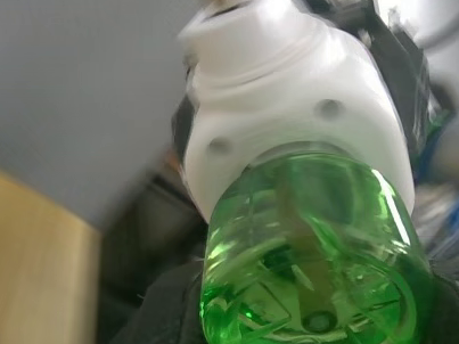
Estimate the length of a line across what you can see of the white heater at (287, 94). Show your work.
Real span ≈ 4.5 cm
Edge pixels: (192, 100), (386, 89)
Apparent span = sqrt((386 - 192)^2 + (100 - 89)^2) = 194 px
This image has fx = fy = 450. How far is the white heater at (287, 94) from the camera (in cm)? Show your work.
Distance = focal length * real span / apparent span = 450 * 4.5 / 194 = 10.4 cm
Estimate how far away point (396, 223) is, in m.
0.082
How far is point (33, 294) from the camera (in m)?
0.387
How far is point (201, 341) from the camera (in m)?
0.077
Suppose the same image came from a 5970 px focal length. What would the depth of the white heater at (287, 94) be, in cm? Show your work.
Distance = focal length * real span / apparent span = 5970 * 4.5 / 194 = 138.5 cm
